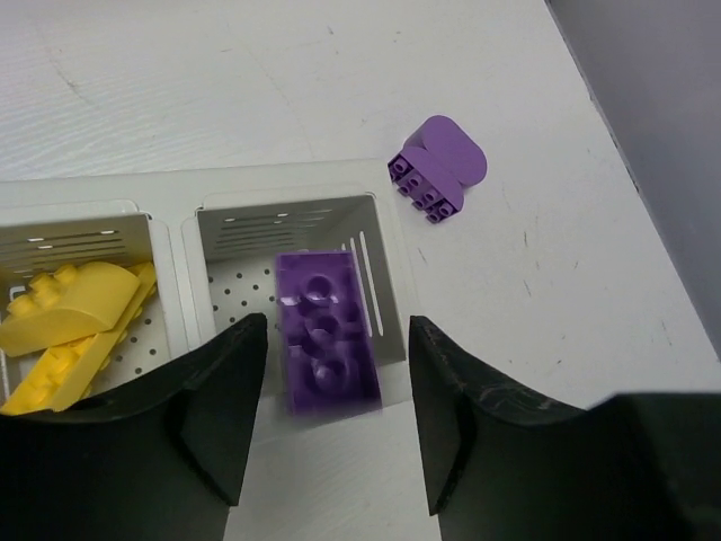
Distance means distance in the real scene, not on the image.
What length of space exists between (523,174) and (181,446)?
1.289ft

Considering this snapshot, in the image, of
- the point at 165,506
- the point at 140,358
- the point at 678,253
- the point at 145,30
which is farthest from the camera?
the point at 678,253

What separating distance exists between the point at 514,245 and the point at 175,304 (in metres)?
0.308

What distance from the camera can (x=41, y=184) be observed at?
0.492 feet

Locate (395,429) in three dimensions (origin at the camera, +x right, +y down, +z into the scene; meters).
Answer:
(0.032, 0.112, 0.319)

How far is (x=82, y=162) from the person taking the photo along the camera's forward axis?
0.274 metres

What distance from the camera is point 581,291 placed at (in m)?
0.403

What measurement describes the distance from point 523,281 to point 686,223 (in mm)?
245

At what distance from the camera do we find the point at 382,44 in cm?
37.1

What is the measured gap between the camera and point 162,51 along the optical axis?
11.95 inches

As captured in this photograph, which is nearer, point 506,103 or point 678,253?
point 506,103

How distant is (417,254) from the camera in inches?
13.75

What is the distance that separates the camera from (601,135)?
0.449m

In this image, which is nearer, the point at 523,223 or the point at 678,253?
the point at 523,223

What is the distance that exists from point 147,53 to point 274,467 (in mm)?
290

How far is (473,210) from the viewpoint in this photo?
375mm

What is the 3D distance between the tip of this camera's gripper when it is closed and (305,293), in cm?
1.7

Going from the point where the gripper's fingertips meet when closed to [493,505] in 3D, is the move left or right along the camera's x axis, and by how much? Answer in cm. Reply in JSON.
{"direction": "right", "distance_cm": 2.6}

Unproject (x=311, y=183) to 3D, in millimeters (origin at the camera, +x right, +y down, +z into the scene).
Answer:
(-17, -39, 186)

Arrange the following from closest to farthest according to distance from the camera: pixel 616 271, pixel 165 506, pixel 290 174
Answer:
pixel 165 506
pixel 290 174
pixel 616 271

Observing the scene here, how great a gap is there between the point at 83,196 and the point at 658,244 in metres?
0.506

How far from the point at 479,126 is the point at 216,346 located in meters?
0.352

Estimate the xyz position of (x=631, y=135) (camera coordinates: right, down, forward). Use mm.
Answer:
(311, -155, 487)

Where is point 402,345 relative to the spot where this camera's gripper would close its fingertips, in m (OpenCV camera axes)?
(0.027, 0.013, 0.038)

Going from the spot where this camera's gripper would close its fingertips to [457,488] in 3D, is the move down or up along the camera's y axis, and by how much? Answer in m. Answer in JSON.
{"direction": "down", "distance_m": 0.022}

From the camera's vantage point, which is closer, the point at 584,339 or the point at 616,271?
the point at 584,339

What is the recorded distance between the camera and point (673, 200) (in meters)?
0.479
